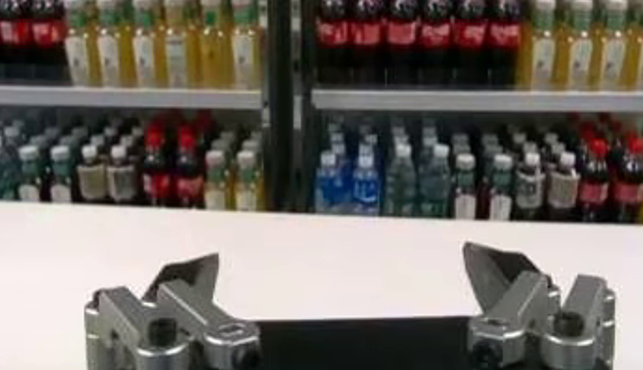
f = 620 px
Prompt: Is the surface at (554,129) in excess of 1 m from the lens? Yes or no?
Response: Yes

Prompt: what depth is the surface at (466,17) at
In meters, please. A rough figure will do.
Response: 1.3 m

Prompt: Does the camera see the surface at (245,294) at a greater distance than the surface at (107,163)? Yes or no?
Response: No

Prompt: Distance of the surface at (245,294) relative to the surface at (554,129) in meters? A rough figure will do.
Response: 1.2 m

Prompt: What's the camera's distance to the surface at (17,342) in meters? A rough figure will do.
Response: 0.4 m

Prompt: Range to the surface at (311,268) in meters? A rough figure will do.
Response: 0.5 m

